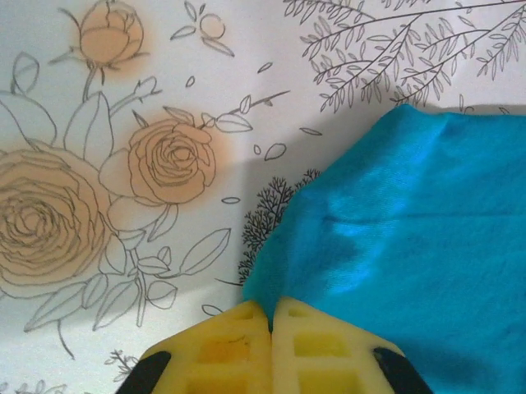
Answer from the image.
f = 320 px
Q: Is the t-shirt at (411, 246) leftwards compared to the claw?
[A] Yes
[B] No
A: [B] No
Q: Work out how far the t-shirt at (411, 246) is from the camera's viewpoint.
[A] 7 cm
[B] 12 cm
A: [B] 12 cm
